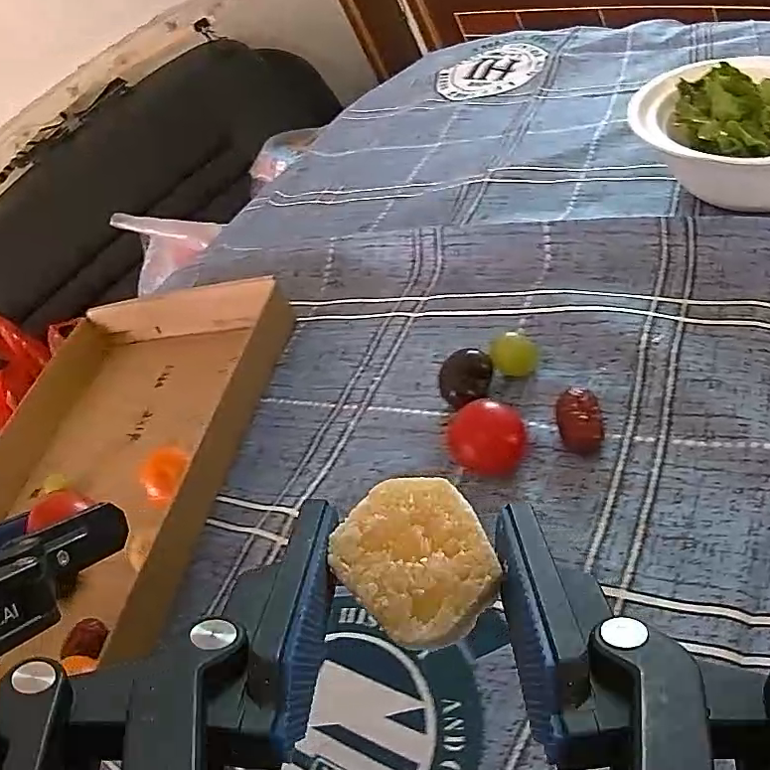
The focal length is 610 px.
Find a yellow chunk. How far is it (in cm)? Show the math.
Location: (415, 553)
Endpoints: (366, 607), (474, 513)
Apparent size = sqrt((474 - 366)^2 + (607 - 513)^2) = 143 px
Physical size ≈ 2.6 cm
Distance from the camera = focal length * physical size / apparent size = 610 * 2.6 / 143 = 11.1 cm
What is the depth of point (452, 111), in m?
0.571
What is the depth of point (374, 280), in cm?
40.9
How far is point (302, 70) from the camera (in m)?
1.341
